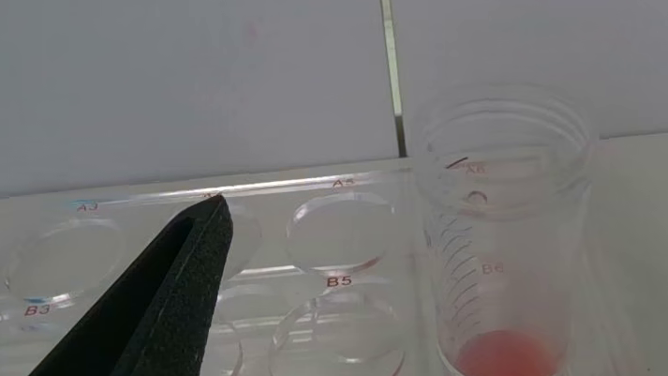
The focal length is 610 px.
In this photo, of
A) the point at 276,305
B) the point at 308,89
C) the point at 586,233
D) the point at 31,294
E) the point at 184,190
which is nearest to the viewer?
the point at 31,294

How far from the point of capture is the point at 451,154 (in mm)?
297

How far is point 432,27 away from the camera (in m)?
0.259

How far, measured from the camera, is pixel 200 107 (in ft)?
0.952

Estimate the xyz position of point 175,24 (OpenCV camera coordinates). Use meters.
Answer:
(-0.063, -0.066, 0.265)

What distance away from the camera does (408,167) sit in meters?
0.291

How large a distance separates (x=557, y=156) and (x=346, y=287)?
0.442 feet

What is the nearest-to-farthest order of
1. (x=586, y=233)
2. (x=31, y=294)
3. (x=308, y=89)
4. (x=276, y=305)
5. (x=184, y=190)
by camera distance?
1. (x=31, y=294)
2. (x=276, y=305)
3. (x=586, y=233)
4. (x=308, y=89)
5. (x=184, y=190)

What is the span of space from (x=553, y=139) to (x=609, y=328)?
0.354ft

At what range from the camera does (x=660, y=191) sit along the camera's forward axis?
0.870 ft

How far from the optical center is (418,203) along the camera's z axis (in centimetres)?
26.4

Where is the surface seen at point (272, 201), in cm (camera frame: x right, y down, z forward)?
(-2.7, 0.7, 28.8)

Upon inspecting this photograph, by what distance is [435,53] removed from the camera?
0.874 feet

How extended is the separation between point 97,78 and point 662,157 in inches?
10.44

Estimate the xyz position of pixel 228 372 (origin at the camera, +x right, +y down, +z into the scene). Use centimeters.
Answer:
(-3.6, 6.4, 21.3)

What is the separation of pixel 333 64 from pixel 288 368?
0.436ft

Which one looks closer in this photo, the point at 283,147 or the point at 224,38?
the point at 224,38

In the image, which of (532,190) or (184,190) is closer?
(532,190)

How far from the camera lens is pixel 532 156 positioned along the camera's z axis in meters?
0.287

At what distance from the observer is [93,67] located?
0.281 meters

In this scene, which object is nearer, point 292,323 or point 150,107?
point 292,323

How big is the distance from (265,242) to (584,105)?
16.2 centimetres

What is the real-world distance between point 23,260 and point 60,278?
1.3 centimetres
